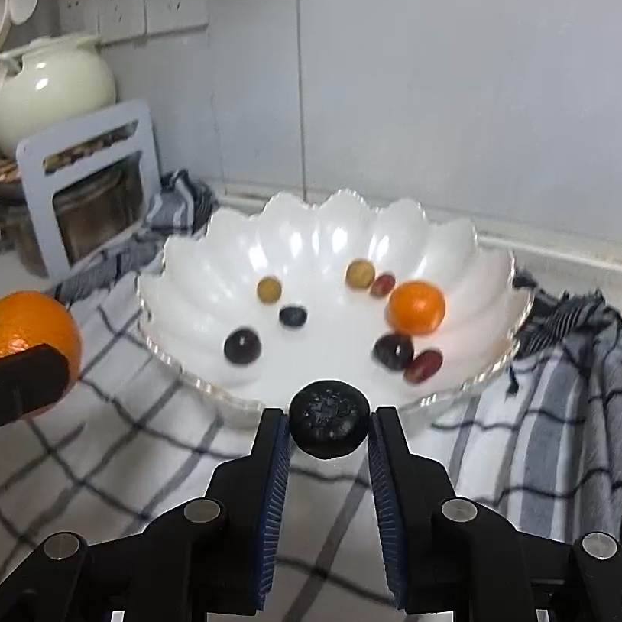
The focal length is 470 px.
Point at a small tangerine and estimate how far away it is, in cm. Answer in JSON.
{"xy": [416, 308], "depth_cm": 36.1}
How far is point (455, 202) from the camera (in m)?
0.45
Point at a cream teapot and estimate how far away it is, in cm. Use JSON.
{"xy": [51, 90], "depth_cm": 39.8}
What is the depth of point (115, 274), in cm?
45.2
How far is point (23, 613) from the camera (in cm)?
4.9
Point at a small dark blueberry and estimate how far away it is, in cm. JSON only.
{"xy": [328, 419], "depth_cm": 12.3}
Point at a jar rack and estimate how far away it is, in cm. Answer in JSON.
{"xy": [93, 197], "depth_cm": 46.2}
